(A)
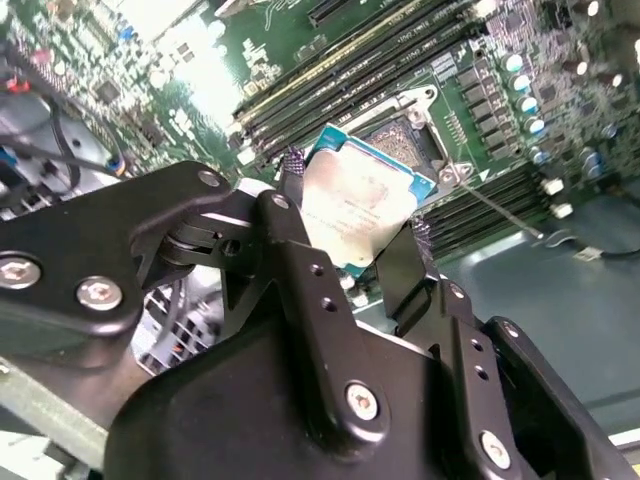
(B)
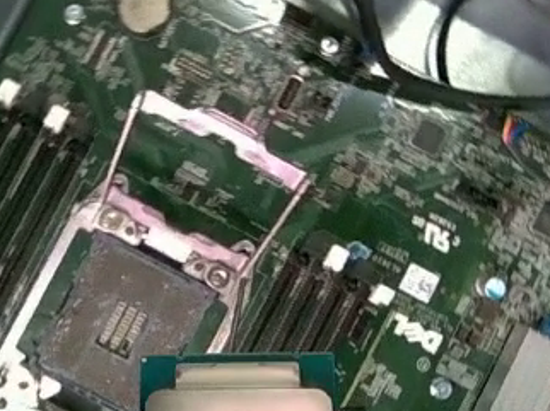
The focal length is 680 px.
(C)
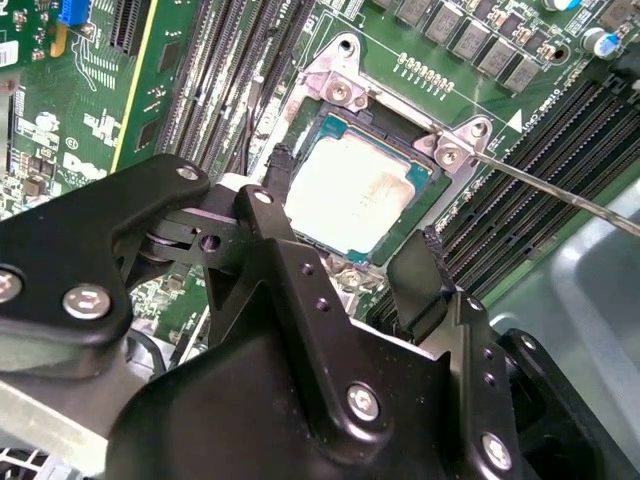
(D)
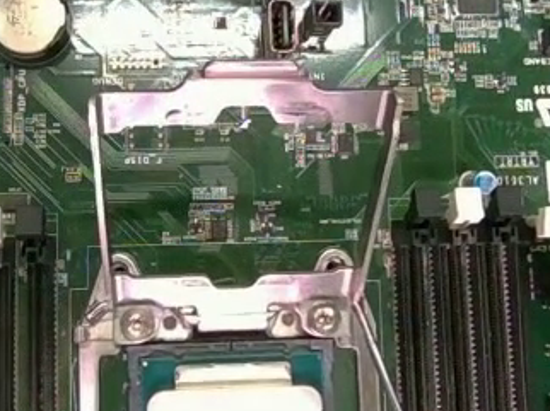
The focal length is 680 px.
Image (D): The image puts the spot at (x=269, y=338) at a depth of 17 cm.
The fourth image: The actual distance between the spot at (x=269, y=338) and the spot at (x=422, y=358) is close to 4 cm.
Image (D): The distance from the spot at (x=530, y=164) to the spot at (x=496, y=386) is 6 cm.
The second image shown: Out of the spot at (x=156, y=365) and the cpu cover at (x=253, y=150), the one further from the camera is the cpu cover at (x=253, y=150).
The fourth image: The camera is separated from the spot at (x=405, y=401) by 18 cm.
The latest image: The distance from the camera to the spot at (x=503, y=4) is 19 cm.
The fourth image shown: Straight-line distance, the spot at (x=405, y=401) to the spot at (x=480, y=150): 7 cm.
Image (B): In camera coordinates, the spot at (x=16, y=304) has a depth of 25 cm.
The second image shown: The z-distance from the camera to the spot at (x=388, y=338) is 27 cm.
